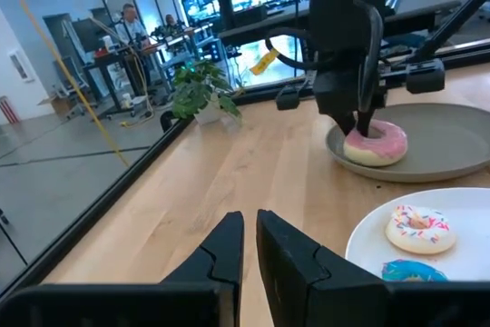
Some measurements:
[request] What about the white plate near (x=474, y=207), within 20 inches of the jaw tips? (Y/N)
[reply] Y.
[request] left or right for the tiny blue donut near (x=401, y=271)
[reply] Right.
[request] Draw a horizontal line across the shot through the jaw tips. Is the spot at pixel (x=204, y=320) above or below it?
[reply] Below.
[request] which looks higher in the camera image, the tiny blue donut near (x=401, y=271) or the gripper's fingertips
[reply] The gripper's fingertips.
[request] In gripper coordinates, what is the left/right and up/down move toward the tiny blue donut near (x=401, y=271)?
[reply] Right 130 millimetres, down 97 millimetres.
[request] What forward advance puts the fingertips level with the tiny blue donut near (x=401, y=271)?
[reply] Approx. 87 millimetres.
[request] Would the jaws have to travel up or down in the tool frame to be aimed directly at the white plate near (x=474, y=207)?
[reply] Down.
